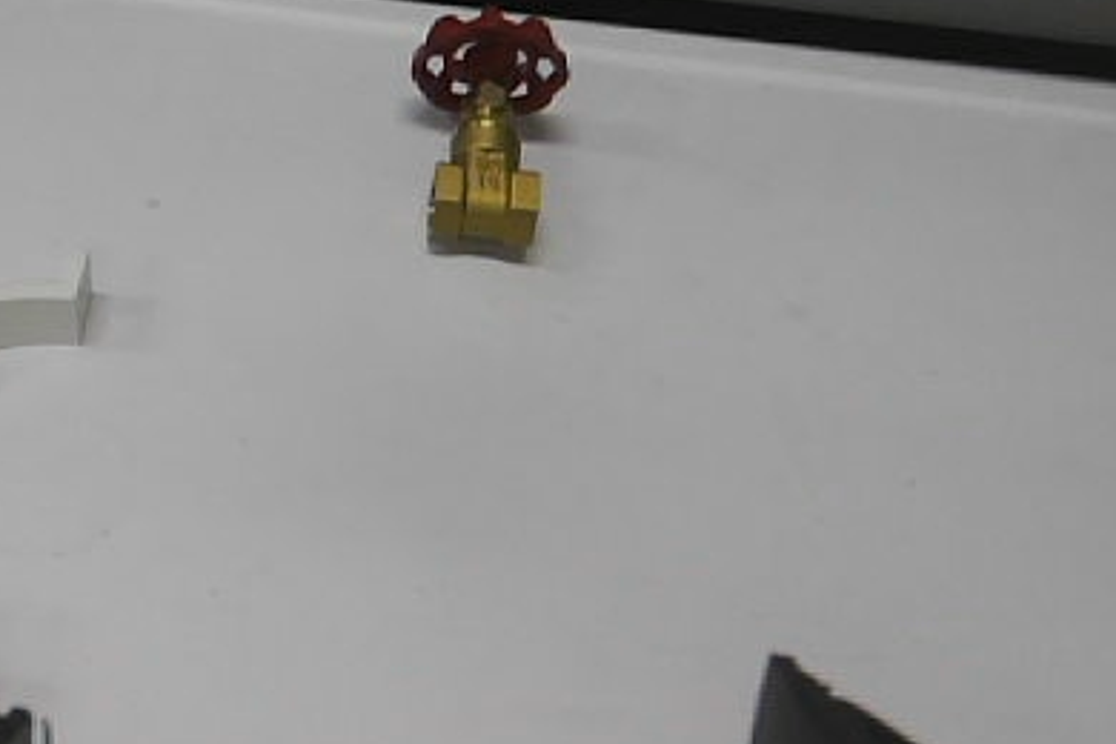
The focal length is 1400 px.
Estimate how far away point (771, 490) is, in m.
0.42
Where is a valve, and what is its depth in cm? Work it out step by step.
Position in the image: (487, 70)
Opposite edges: (471, 239), (497, 9)
Apparent size = √((497 - 471)² + (239 - 9)²) = 231 px
Actual size ≈ 7.5 cm
Depth = focal length × actual size / apparent size = 1400 × 7.5 / 231 = 45.5 cm
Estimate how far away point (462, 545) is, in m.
0.40
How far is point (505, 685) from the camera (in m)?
0.37
